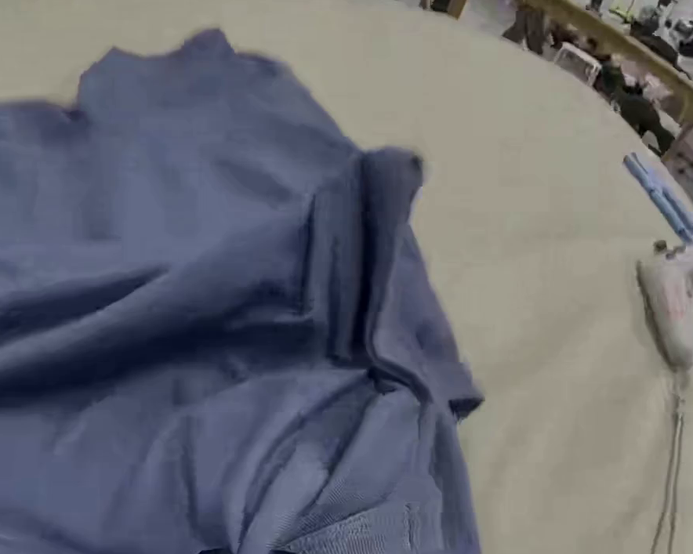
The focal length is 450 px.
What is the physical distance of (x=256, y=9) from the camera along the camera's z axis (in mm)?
535

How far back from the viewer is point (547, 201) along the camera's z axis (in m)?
0.353

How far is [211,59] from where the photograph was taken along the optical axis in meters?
0.321

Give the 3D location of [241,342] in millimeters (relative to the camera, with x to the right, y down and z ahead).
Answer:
(-40, 24, 165)

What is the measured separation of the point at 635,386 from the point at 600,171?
0.326 m

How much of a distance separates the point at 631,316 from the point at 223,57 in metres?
0.357

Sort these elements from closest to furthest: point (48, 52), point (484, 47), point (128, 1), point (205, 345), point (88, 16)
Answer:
1. point (205, 345)
2. point (48, 52)
3. point (88, 16)
4. point (128, 1)
5. point (484, 47)

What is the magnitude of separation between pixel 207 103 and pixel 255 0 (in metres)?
0.442

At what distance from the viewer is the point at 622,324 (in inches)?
10.82

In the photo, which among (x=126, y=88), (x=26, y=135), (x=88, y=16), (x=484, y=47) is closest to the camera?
(x=26, y=135)

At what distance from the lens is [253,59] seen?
0.329 meters

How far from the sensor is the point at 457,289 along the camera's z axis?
235mm

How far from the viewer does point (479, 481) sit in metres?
0.168

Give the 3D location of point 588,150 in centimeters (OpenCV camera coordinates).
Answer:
(31.2, -17.0, 51.9)

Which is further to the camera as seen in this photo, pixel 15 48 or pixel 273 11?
pixel 273 11

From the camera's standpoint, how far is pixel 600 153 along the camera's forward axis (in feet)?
1.754

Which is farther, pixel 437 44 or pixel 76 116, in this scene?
pixel 437 44

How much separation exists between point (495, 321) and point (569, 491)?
9.3 centimetres

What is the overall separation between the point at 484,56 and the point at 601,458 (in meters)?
0.678

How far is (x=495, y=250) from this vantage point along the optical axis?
0.897ft

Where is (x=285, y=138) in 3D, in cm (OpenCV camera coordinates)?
(-3.3, -8.3, 25.8)

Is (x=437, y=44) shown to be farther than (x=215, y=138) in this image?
Yes

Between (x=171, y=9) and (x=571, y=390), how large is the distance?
22.75 inches
